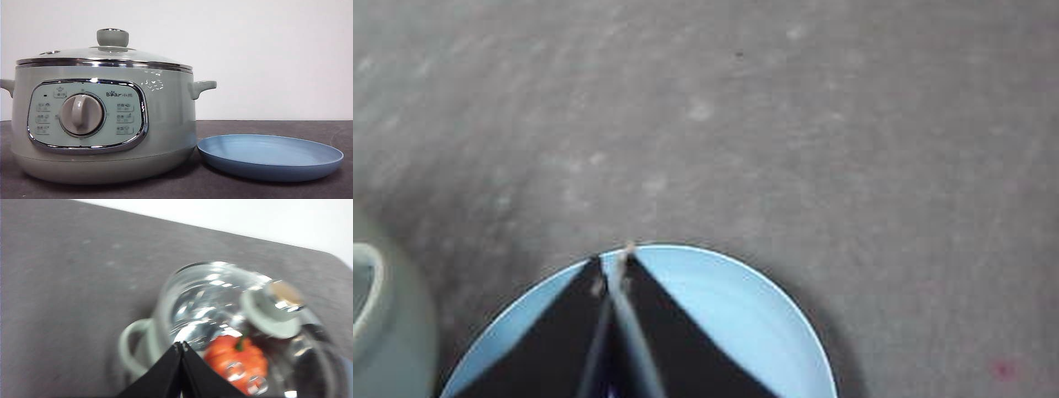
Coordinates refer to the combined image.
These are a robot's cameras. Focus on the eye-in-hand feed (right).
required lateral move for the plate at (746, 341):
right
Tool tip up/down in camera frame to the plate at (746, 341):
down
